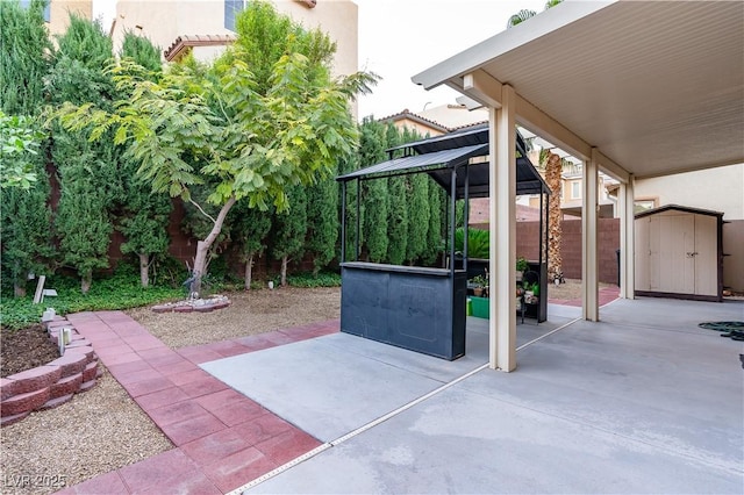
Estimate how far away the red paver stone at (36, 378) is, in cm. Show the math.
Endpoints: (11, 385), (60, 372)
Physical span ≈ 36.3 cm
Span in pixels = sqrt((60 - 11)^2 + (385 - 372)^2) = 51 px
Focal length ≈ 380 px
Distance from the camera = focal length * physical span / span in pixels = 380 * 36.3 / 51 = 270.5 cm
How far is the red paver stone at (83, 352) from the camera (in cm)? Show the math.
Endpoints: (64, 356), (95, 354)
Physical span ≈ 26.2 cm
Span in pixels = sqrt((95 - 64)^2 + (356 - 354)^2) = 31 px
Distance from the camera = focal length * physical span / span in pixels = 380 * 26.2 / 31 = 321.2 cm
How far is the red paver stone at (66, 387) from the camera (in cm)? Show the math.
Endpoints: (50, 392), (82, 381)
Physical span ≈ 25.4 cm
Span in pixels = sqrt((82 - 50)^2 + (392 - 381)^2) = 34 px
Distance from the camera = focal length * physical span / span in pixels = 380 * 25.4 / 34 = 283.9 cm
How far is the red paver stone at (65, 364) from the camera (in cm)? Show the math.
Endpoints: (59, 377), (87, 361)
Physical span ≈ 25.1 cm
Span in pixels = sqrt((87 - 59)^2 + (377 - 361)^2) = 32 px
Distance from the camera = focal length * physical span / span in pixels = 380 * 25.1 / 32 = 298.1 cm
